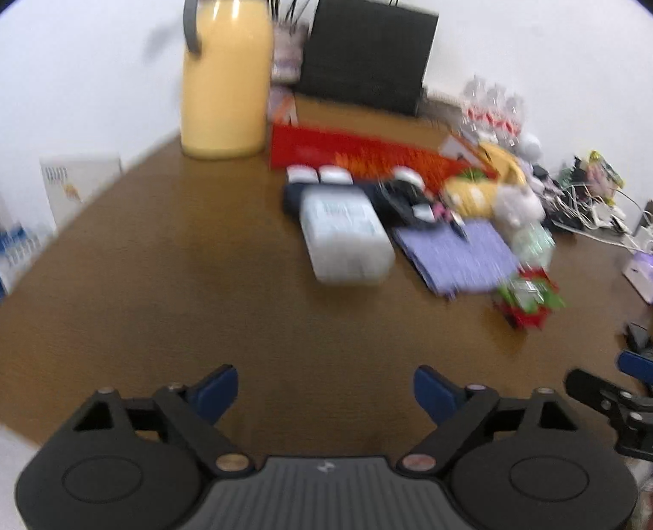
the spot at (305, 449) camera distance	15.1 centimeters
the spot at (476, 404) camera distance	7.9 centimeters
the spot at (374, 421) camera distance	17.0 centimeters
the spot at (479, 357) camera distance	22.2 centimeters
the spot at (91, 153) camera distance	78.7 centimeters
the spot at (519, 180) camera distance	48.3 centimeters
